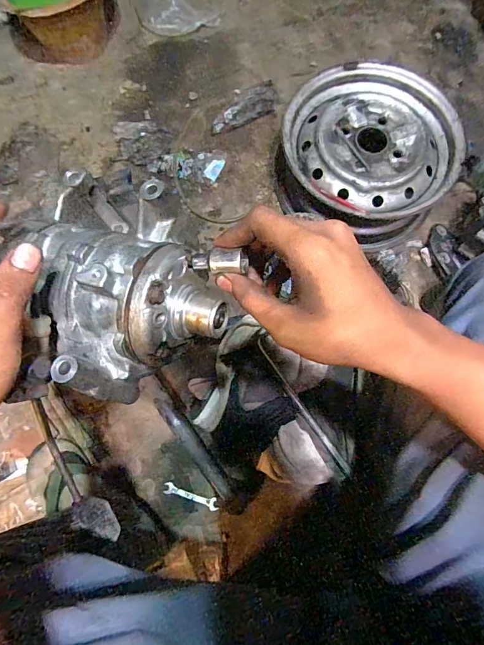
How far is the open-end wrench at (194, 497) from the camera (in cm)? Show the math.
Opposite edges: (163, 485), (219, 506)
Real size across the line of sight ≈ 11.1 cm
Size in the image = sqrt((219 - 163)^2 + (506 - 485)^2) = 60 px
Focal length ≈ 380 px
Depth = focal length * real size / size in the image = 380 * 11.1 / 60 = 70.3 cm
